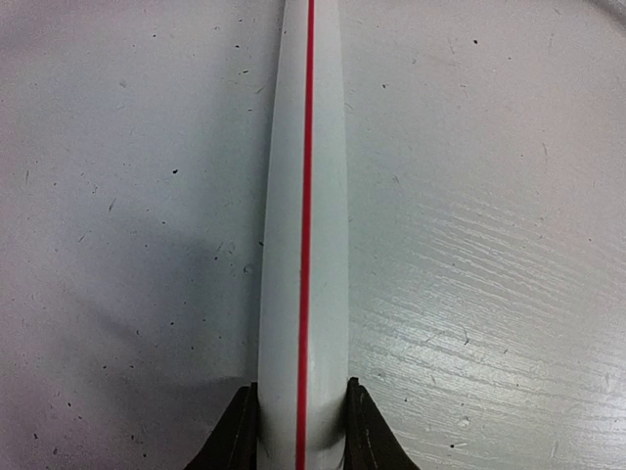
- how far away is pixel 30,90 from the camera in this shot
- ~13.6 cm.
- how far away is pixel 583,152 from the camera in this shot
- ~11.7 cm.
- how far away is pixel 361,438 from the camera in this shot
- ~7.1 cm.
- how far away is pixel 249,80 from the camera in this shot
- ~12.7 cm.
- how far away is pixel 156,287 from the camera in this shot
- ~10.3 cm.
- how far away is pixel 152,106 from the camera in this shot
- ~12.5 cm.
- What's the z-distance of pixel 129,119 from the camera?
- ~12.4 cm.
